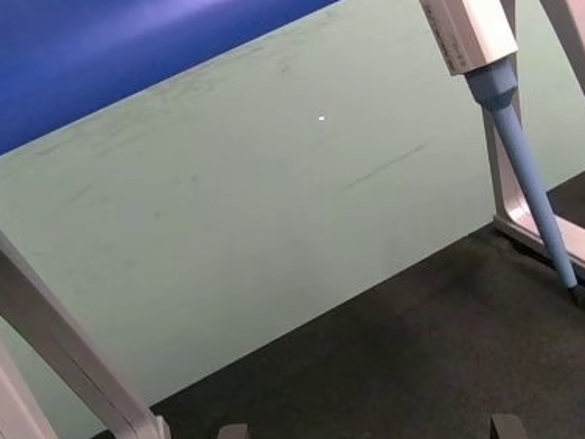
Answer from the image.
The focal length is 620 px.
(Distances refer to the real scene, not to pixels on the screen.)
The distance from the spot at pixel [517, 147] to the spot at pixel [526, 105] is 59 cm.
The direct distance between the spot at pixel [459, 17] and the spot at pixel [24, 167] works out to 55 cm.
The spot at pixel [517, 147] appears at a camera distance of 24 cm.
The segment joining the spot at pixel [117, 428] and the spot at pixel [139, 309] has a length of 37 cm.
From the viewpoint of this photo, the spot at pixel [117, 428] is 39 cm away.
From the viewpoint of this photo, the spot at pixel [526, 105] is 78 cm away.
The estimated depth of the spot at pixel [279, 22] from the camera is 25 cm.
